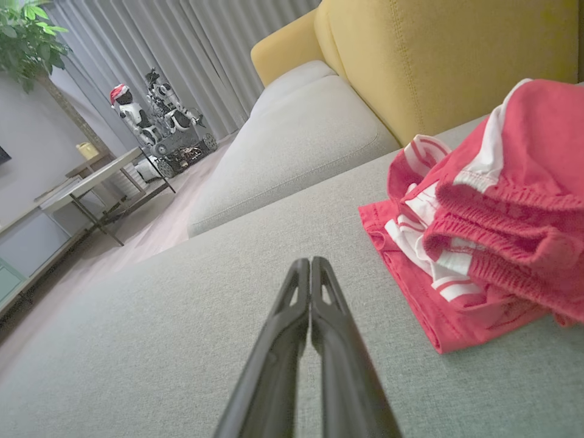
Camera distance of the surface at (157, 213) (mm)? 2400 millimeters
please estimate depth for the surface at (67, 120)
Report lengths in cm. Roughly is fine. 328 centimeters
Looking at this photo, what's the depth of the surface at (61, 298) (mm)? 1867 millimeters
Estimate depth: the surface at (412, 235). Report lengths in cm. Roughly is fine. 23 centimeters
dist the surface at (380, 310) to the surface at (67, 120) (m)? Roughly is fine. 4.05 meters
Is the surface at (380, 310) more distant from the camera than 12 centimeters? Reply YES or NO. YES
